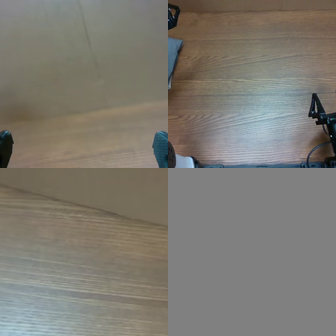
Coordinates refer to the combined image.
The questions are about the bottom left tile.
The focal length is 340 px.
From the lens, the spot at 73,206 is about 60 cm away.
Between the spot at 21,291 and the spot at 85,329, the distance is 11 cm.
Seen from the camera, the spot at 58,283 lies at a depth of 53 cm.
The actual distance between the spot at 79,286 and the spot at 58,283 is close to 4 cm.
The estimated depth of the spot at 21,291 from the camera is 50 cm.
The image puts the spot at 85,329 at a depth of 52 cm.
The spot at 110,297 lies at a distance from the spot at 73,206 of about 17 cm.
